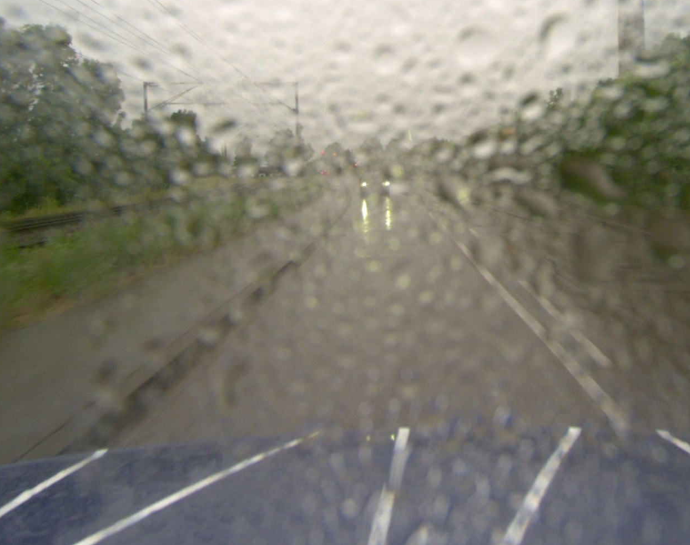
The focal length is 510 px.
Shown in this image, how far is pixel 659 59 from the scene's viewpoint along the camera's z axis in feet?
90.7

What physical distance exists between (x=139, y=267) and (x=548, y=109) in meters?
19.3

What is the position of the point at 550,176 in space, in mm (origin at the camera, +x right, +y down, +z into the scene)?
(9766, -4432, 22465)

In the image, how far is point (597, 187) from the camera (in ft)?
54.1

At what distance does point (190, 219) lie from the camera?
10094 mm

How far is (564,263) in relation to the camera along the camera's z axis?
8.15 metres

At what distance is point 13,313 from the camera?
575 cm

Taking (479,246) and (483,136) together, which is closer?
(479,246)

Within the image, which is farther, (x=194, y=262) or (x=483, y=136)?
(x=483, y=136)

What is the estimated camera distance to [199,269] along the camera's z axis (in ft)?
28.0

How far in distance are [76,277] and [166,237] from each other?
2.31m

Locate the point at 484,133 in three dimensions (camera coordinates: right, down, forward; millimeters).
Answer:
(10681, -10437, 36052)

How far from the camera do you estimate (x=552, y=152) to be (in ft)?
68.3

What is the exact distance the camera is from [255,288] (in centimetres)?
724

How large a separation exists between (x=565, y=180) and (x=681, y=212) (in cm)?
878

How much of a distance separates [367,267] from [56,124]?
20.3m

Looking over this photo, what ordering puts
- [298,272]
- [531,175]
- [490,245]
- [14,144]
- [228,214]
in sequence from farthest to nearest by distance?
[531,175] → [14,144] → [228,214] → [490,245] → [298,272]

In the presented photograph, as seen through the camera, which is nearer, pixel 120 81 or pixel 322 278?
pixel 322 278

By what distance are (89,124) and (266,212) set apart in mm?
22827

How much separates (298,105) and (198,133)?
34.1m

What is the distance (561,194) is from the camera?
2093 centimetres

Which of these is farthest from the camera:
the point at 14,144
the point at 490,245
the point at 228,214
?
the point at 14,144

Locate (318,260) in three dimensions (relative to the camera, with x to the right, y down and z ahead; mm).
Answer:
(-433, -279, 9862)
